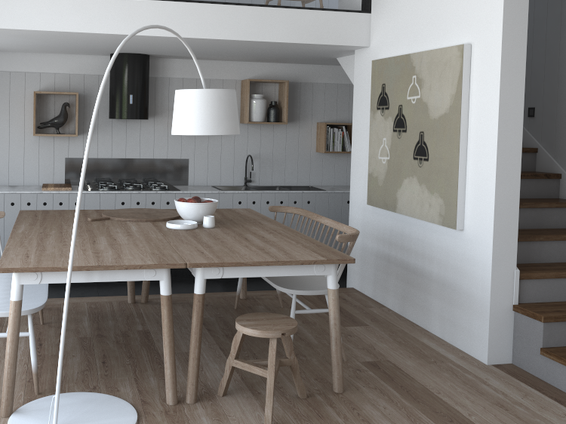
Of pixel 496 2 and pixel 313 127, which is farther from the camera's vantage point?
pixel 313 127

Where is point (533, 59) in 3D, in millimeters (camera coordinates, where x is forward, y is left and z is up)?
(5702, -2063, 1267)

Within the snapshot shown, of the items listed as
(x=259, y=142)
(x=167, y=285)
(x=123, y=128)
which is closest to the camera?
(x=167, y=285)

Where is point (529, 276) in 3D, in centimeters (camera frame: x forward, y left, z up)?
(446, -154, -39)

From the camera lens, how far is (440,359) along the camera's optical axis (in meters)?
4.48

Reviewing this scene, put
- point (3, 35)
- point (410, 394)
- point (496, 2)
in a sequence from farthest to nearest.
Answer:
point (3, 35), point (496, 2), point (410, 394)

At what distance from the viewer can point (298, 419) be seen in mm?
3479

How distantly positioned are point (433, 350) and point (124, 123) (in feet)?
13.3

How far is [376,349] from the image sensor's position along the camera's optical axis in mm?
4589

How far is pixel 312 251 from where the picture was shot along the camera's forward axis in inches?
153

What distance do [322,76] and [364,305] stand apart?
3123 millimetres

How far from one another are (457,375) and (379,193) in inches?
69.8

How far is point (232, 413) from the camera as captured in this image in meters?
3.49

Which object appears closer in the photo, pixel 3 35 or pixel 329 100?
pixel 3 35

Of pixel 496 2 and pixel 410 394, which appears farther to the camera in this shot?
pixel 496 2

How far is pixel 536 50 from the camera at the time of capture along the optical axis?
5671 mm

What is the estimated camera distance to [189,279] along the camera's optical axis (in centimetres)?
681

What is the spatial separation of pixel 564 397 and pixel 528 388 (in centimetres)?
19

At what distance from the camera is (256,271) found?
3631mm

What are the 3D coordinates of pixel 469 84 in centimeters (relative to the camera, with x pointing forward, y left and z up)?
(448, -122, 84)

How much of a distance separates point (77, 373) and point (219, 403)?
35.2 inches

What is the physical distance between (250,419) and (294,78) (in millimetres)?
4901

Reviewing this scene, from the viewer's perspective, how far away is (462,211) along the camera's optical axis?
459 cm
